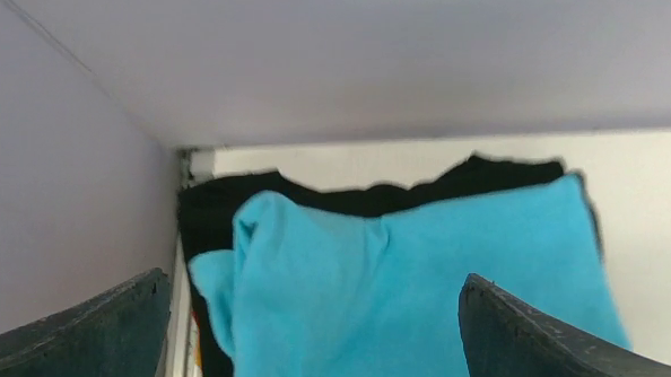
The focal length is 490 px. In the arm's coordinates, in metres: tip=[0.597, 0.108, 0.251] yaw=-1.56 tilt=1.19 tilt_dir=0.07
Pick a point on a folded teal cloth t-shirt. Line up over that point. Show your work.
Folded teal cloth t-shirt: pixel (399, 335)
Spot straight below the gripper: (359, 325)
Gap right in the image ≈ 0.022 m
Gap up in the image ≈ -0.006 m
Image right, in the arm's axes = (cos(yaw), sin(yaw)) = (cos(-1.56), sin(-1.56)) = (0.011, -1.000)
Image up, in the arm's axes = (-sin(yaw), cos(yaw)) = (1.000, 0.011)
Move = gap right × image right + gap up × image up = 0.022 × (0.011, -1.000) + (-0.006) × (1.000, 0.011) = (-0.006, -0.022) m
Target = tip + move = (0.597, 0.108) + (-0.006, -0.022) = (0.591, 0.086) m
Distance to move = √((-0.006)² + (-0.022)²) = 0.023 m
Lined up before the move (within 0.02 m)? 0.023 ≥ 0.02, so no
